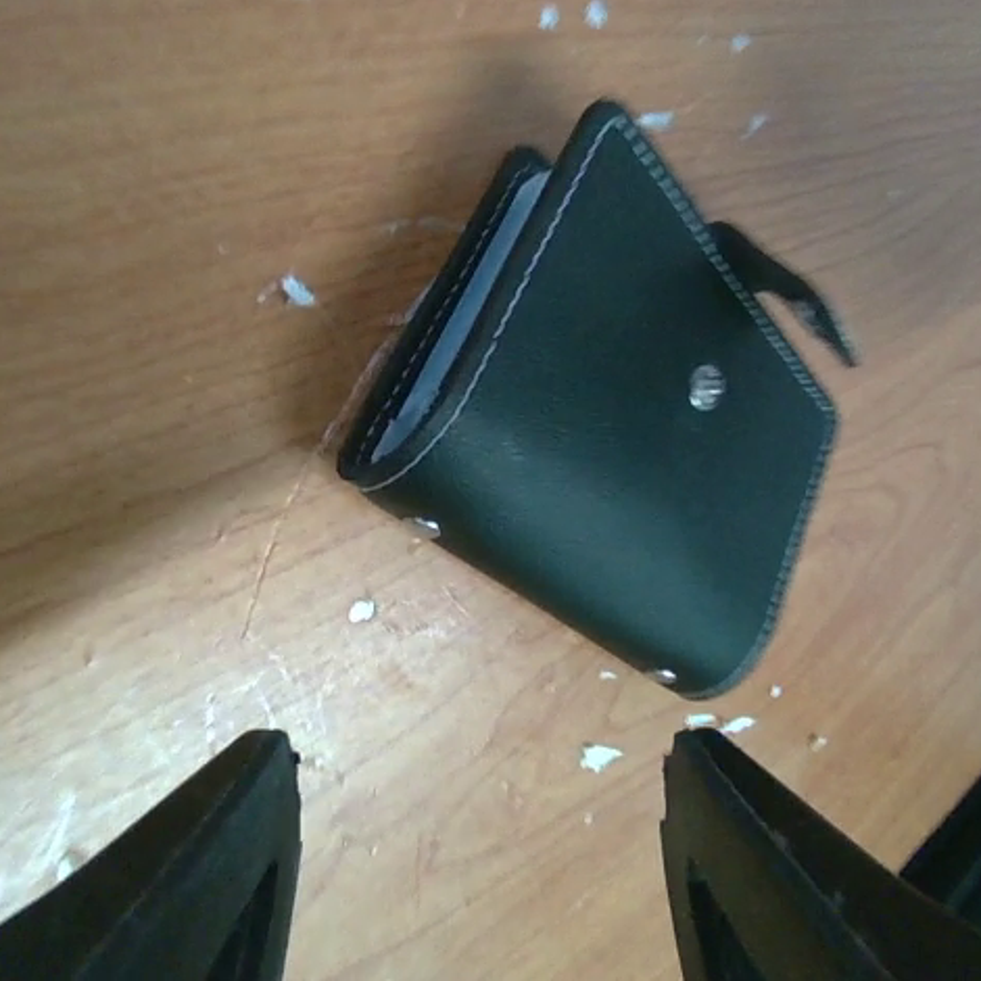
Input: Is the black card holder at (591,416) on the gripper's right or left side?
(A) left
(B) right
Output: (B)
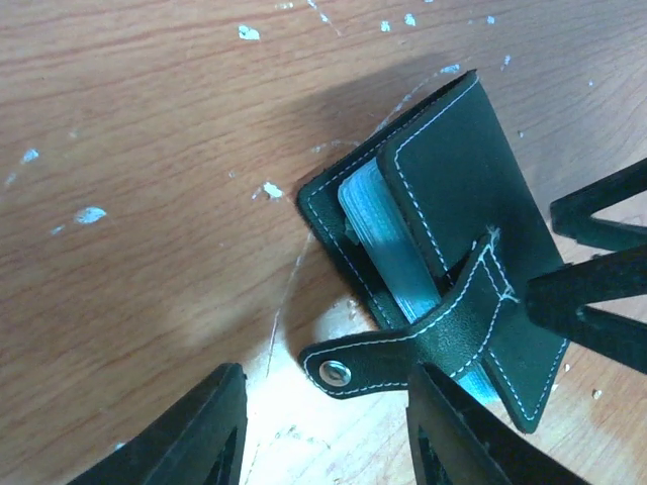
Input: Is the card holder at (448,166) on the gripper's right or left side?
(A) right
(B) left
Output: (A)
